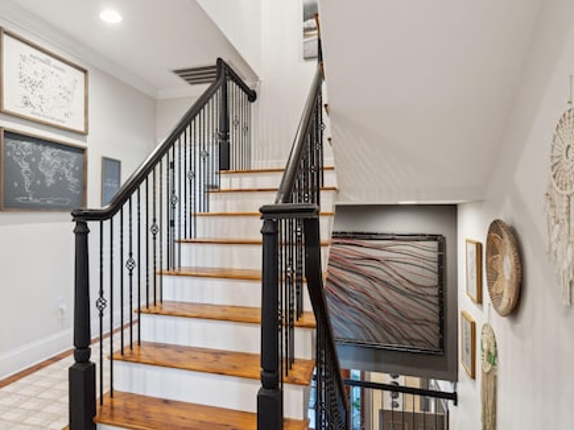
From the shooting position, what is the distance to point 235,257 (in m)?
2.66

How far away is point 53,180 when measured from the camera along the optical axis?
3049mm

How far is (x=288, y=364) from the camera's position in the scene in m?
1.84

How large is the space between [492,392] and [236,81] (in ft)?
10.7

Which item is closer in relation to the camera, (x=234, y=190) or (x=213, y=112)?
(x=234, y=190)

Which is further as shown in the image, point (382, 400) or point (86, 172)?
point (382, 400)

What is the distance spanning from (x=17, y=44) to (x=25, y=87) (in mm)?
302

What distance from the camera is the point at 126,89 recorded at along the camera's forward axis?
4006mm

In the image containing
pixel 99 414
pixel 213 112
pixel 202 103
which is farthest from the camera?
pixel 213 112

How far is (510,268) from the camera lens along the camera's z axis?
2.29m

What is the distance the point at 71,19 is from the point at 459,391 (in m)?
4.70

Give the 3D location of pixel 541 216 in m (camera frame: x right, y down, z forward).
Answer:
(1.14, 0.01, 1.95)

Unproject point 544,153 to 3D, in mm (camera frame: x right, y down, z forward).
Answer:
(1115, -268, 1890)

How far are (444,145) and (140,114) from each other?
3216mm

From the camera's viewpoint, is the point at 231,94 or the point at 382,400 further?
the point at 382,400

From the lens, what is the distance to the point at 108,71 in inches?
145

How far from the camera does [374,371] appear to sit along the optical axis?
433 cm

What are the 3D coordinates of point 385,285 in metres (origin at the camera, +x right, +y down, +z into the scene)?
(1.02, 0.75, 4.33)

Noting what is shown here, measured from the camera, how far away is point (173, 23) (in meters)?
3.04

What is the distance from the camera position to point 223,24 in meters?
3.37

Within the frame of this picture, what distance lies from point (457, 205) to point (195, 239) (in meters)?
2.66

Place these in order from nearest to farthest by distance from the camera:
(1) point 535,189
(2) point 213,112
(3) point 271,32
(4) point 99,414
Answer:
(4) point 99,414
(1) point 535,189
(2) point 213,112
(3) point 271,32

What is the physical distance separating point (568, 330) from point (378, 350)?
9.17 feet
